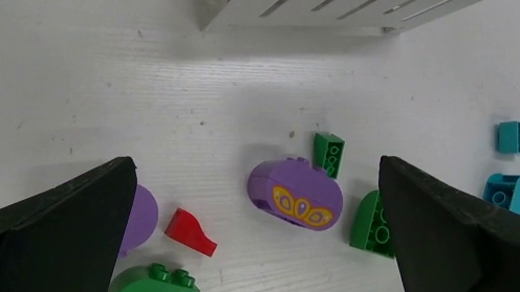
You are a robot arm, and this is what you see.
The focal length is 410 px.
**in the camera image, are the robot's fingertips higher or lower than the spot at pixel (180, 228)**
higher

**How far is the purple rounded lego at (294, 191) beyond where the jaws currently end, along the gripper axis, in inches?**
approx. 2.2 in

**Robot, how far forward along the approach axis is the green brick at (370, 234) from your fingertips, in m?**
approx. 0.049 m

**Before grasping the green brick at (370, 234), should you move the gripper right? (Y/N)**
Y

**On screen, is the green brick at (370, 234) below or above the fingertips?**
below

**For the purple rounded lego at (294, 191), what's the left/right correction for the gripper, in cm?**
2.2 cm to the right

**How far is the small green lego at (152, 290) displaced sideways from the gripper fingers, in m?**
0.062 m to the left

